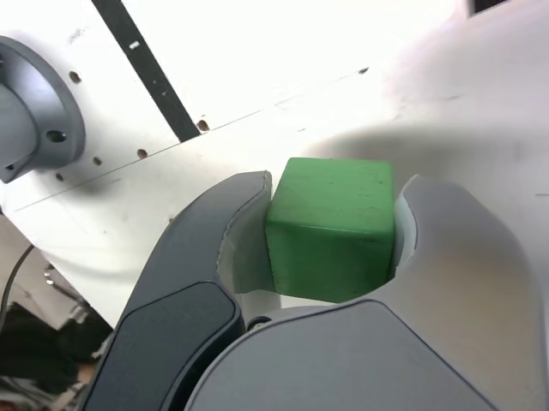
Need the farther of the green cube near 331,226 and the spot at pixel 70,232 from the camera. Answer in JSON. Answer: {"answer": "spot at pixel 70,232"}
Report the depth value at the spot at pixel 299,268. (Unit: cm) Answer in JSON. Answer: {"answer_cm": 11.5}
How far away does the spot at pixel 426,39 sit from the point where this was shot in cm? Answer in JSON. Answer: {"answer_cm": 16.5}
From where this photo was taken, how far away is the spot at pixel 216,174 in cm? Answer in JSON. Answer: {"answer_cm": 25.3}
